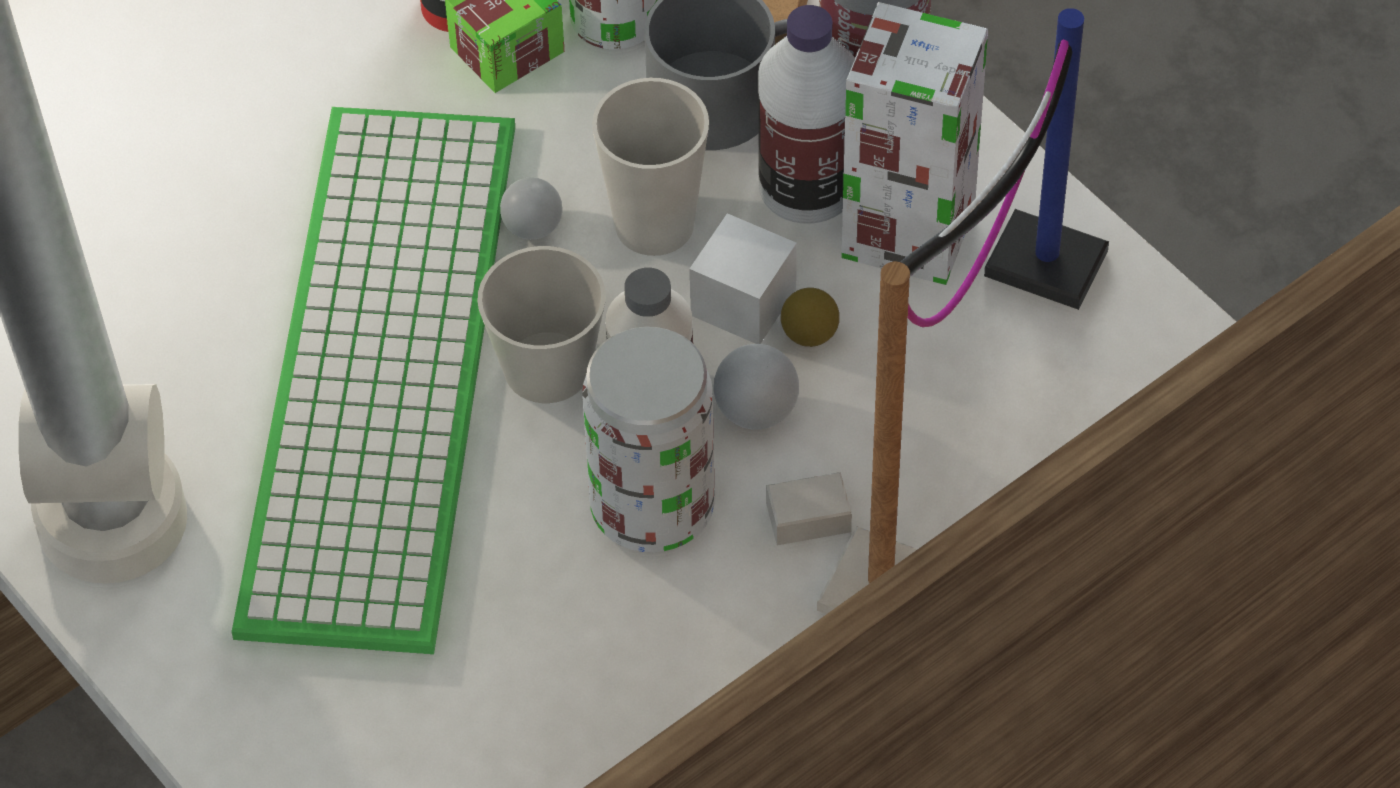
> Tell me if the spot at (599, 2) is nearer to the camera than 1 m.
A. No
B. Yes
A
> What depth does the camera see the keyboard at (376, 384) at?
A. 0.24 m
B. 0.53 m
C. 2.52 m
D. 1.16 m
C
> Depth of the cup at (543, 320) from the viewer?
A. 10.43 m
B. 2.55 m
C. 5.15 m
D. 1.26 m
B
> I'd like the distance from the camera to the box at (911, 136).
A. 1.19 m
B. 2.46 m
B
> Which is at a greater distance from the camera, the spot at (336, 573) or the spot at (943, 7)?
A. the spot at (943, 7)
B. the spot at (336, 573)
A
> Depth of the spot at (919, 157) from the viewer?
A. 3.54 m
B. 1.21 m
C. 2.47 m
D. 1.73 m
C
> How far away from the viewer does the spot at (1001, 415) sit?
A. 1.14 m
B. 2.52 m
B
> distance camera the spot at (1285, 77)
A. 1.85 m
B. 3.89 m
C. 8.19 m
B
